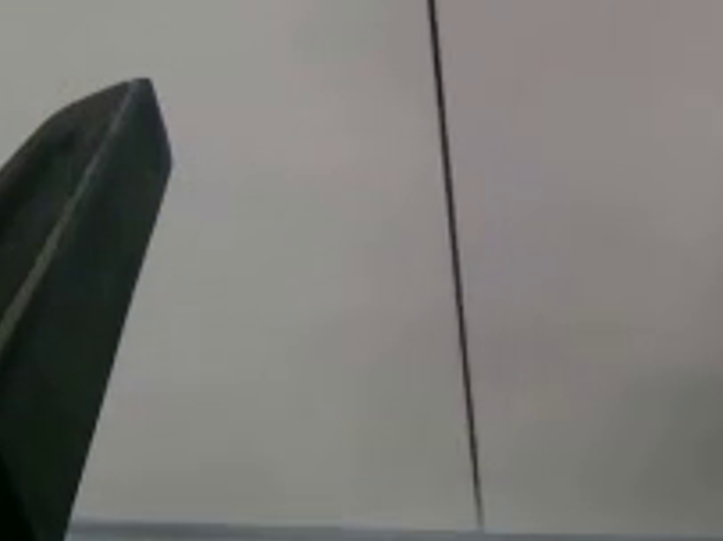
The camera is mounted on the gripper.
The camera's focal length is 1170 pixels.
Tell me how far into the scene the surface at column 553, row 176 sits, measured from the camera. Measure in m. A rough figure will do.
0.47
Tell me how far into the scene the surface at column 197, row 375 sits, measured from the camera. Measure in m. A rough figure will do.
0.60
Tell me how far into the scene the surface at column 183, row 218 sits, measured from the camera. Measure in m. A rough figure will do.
0.51
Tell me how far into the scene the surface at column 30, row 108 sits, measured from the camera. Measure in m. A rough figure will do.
0.46
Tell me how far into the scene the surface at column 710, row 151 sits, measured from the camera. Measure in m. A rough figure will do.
0.45
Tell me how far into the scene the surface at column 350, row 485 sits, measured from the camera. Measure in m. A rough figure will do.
0.68
